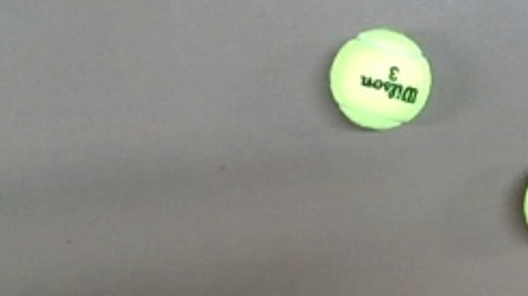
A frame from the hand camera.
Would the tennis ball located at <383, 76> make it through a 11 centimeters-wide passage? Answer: yes
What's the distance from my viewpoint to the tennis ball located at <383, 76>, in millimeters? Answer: about 549 millimeters
